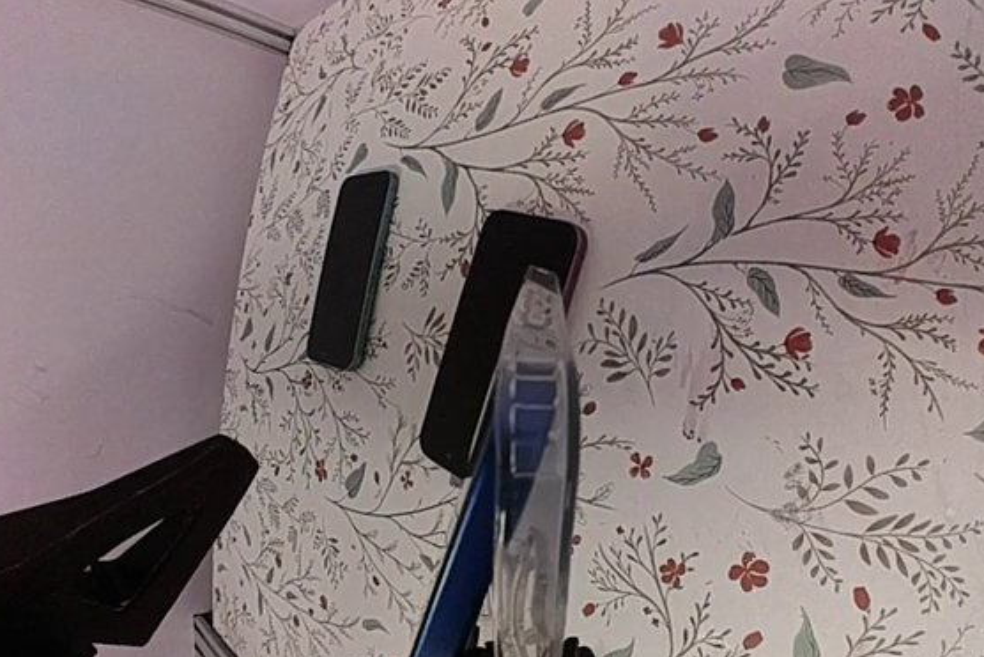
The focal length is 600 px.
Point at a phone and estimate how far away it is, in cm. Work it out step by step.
Location: (365, 202)
Edge pixels: (332, 365), (370, 172)
Apparent size = √((370 - 332)² + (365 - 172)²) = 197 px
Actual size ≈ 14.5 cm
Distance from the camera = focal length × actual size / apparent size = 600 × 14.5 / 197 = 44.2 cm
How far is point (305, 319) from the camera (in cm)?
48.2
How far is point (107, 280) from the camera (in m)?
0.55
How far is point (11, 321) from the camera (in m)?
0.47
